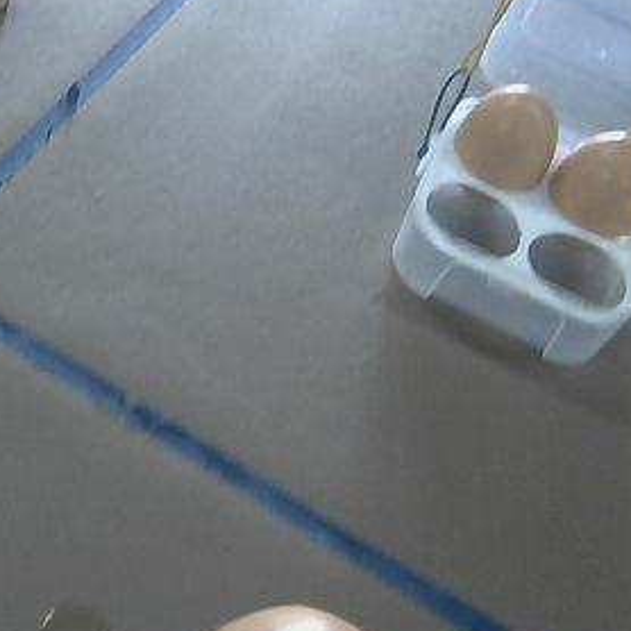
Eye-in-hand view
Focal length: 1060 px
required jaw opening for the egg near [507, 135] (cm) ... 3.8
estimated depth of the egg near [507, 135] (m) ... 0.432
